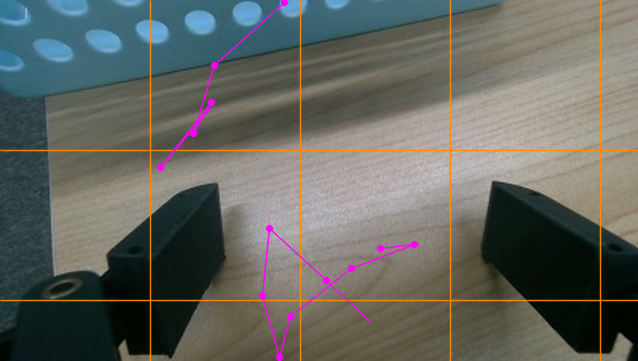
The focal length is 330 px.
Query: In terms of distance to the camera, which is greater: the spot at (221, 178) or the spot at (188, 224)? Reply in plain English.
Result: Of the spot at (221, 178) and the spot at (188, 224), the one with the larger depth is the spot at (221, 178).
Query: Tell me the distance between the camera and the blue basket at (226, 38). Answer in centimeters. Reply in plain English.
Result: The range from the camera to the blue basket at (226, 38) is 12.4 centimetres.
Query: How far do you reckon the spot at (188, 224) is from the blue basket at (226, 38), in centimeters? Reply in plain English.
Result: The vector from the spot at (188, 224) to the blue basket at (226, 38) has a length of 8.2 centimetres.
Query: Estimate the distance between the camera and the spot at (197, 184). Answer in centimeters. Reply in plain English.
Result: The camera sees the spot at (197, 184) at a depth of 12.0 centimetres.
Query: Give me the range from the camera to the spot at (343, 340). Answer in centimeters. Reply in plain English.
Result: In this image, the depth of the spot at (343, 340) is roughly 10.2 centimetres.
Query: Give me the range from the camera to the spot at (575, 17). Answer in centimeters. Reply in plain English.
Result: Along the camera's viewing axis, the spot at (575, 17) is 13.5 centimetres out.
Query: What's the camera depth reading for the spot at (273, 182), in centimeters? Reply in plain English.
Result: The spot at (273, 182) is at a depth of 11.9 centimetres.
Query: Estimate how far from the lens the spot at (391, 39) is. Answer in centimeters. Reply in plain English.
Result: The depth of the spot at (391, 39) is 13.7 centimetres.
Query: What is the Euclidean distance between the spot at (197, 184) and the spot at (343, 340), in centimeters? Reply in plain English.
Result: The spot at (343, 340) lies at a distance from the spot at (197, 184) of about 7.4 centimetres.
